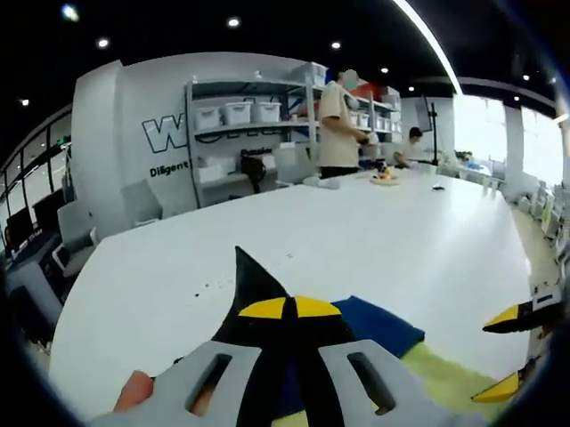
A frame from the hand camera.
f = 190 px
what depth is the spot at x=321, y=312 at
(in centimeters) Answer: 8cm
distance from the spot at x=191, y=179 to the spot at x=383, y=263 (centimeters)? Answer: 241cm
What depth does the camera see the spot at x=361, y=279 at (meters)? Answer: 0.33m
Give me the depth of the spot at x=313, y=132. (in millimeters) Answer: 2288mm
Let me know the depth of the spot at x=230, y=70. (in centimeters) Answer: 202cm
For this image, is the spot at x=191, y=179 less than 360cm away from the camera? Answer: yes
